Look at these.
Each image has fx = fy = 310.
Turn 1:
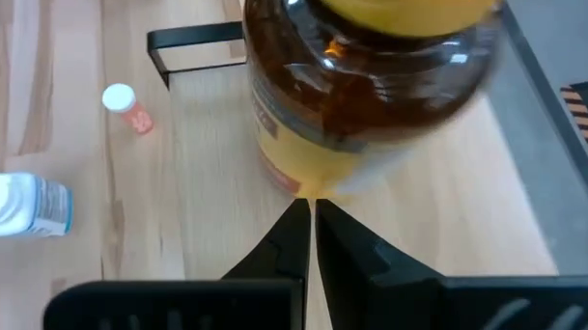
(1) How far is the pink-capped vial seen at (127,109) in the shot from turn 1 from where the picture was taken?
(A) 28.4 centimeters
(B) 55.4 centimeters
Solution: (A) 28.4 centimeters
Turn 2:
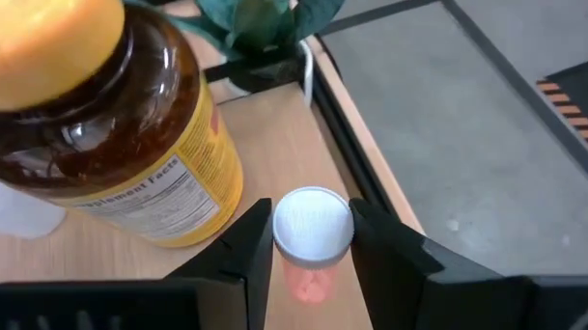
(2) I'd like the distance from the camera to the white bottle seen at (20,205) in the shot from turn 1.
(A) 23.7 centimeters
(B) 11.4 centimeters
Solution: (A) 23.7 centimeters
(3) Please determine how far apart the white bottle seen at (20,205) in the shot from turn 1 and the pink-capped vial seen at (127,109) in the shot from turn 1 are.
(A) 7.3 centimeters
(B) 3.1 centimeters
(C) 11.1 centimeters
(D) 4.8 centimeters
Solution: (C) 11.1 centimeters
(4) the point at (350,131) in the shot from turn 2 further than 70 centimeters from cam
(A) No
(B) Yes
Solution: (A) No
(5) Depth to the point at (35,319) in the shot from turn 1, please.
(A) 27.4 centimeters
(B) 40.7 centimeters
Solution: (A) 27.4 centimeters
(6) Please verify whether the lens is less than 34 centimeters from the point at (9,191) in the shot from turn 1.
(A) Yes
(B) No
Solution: (A) Yes
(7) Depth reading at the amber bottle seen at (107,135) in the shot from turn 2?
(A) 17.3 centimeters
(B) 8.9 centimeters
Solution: (B) 8.9 centimeters
